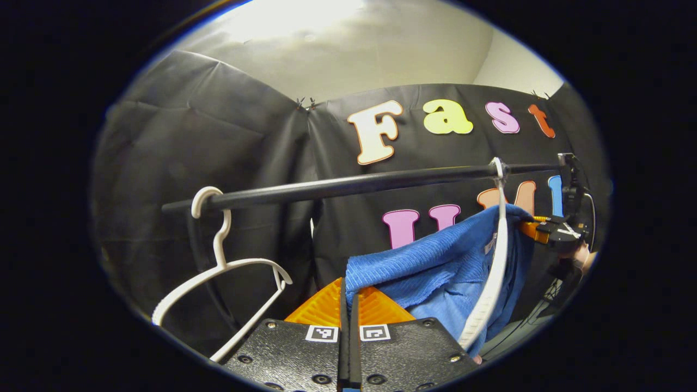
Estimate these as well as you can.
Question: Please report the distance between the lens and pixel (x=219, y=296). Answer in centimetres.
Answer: 11.6

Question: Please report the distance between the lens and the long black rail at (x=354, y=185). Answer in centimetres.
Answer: 13.7

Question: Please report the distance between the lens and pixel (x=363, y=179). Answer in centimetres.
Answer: 13.7

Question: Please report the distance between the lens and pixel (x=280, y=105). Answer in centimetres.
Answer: 65.4

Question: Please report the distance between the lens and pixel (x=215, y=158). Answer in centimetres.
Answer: 36.0

